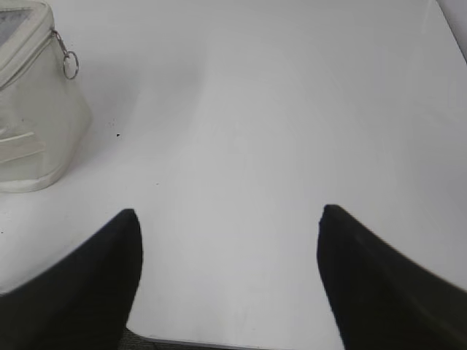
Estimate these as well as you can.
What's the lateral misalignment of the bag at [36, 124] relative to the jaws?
6.5in left.
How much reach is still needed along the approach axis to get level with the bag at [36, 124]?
~7.9in.
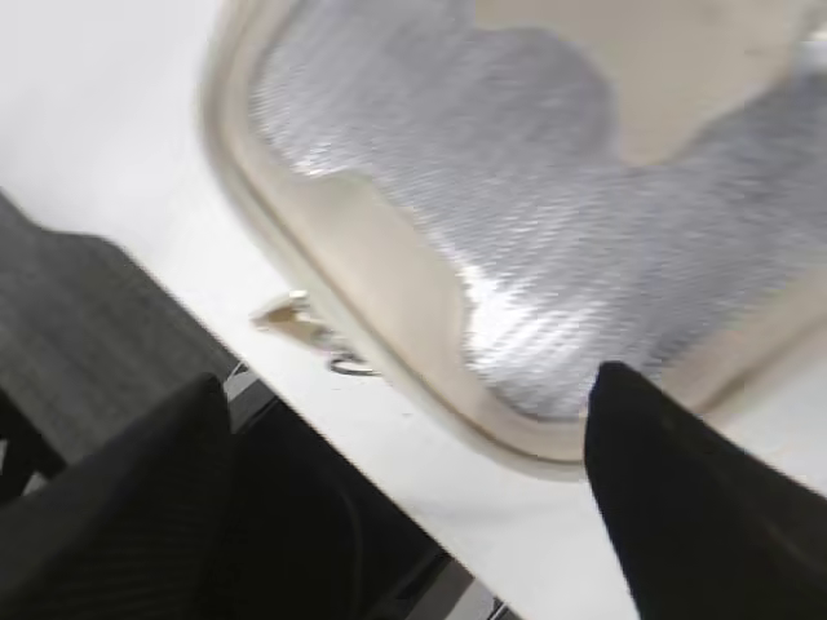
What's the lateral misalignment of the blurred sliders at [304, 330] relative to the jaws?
1.9in left.
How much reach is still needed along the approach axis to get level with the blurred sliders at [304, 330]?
~6.8in.
